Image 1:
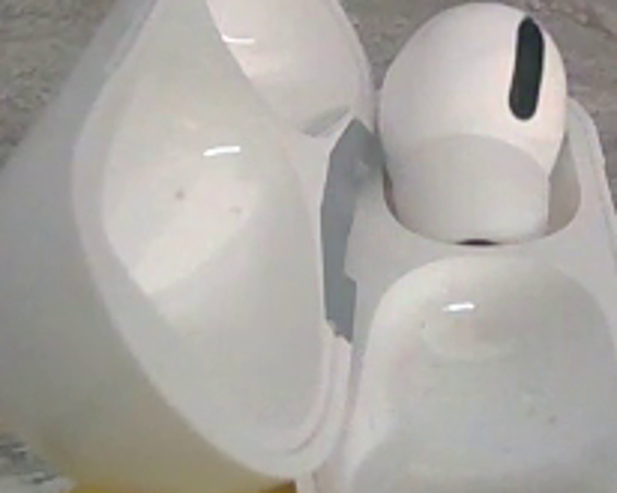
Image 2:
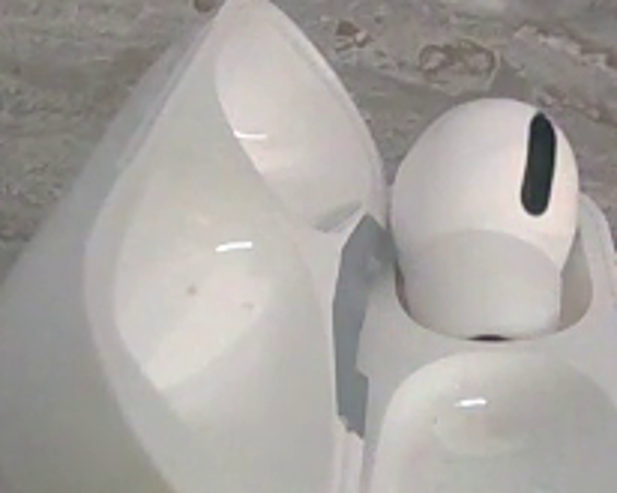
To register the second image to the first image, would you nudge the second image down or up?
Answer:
up
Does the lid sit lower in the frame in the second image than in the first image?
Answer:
yes
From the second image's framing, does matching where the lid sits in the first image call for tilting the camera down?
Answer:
yes
